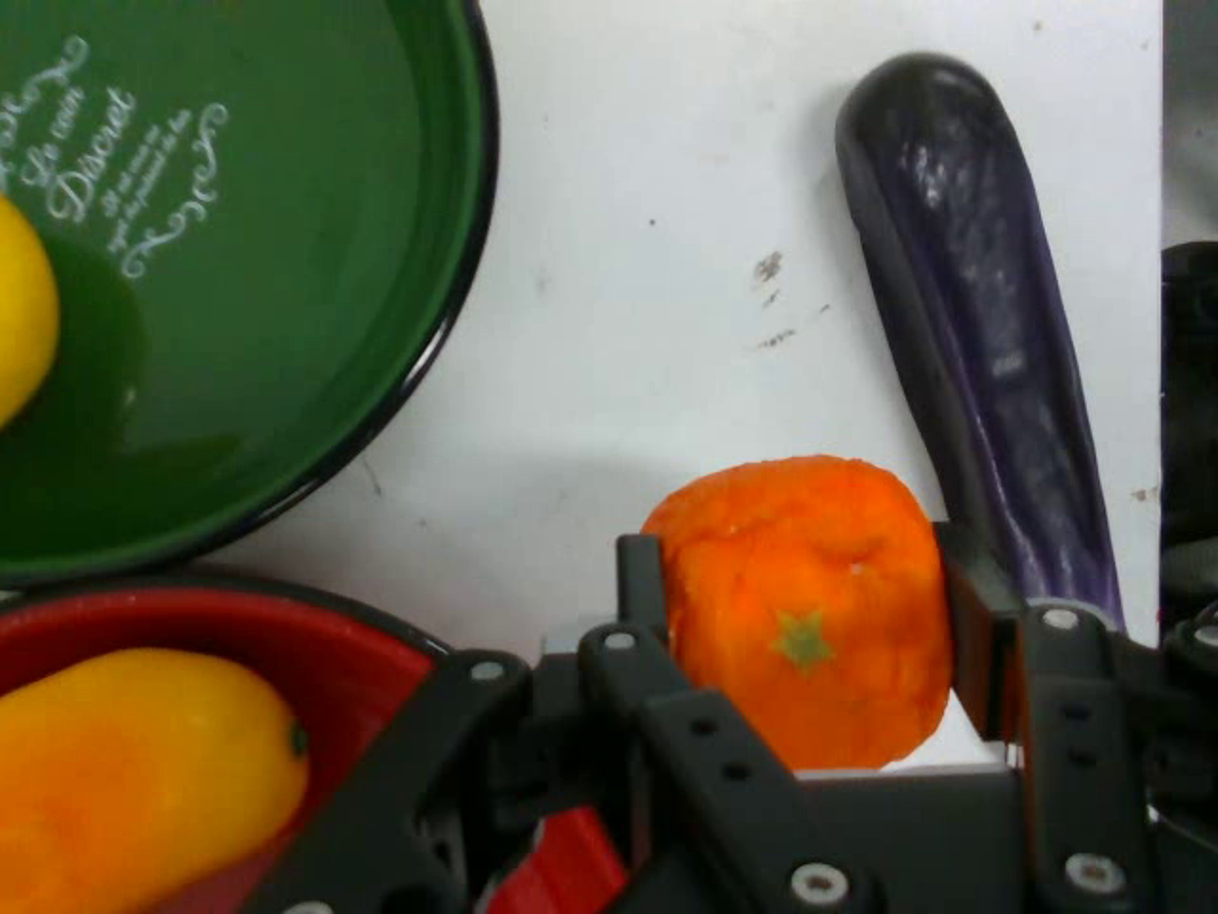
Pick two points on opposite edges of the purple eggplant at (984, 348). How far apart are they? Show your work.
Physical size ≈ 4.3 cm
Opposite edges: (899, 373), (1068, 324)
Size in the image = √((1068 - 899)² + (373 - 324)²) = 176 px
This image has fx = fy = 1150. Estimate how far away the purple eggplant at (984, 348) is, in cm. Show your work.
Depth = focal length · physical size / size in the image = 1150 · 4.3 / 176 = 28.1 cm
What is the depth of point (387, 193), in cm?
30.7
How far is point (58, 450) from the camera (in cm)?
30.2
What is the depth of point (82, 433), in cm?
30.4
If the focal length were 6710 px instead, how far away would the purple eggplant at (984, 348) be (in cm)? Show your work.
Depth = focal length · physical size / size in the image = 6710 · 4.3 / 176 = 163.9 cm
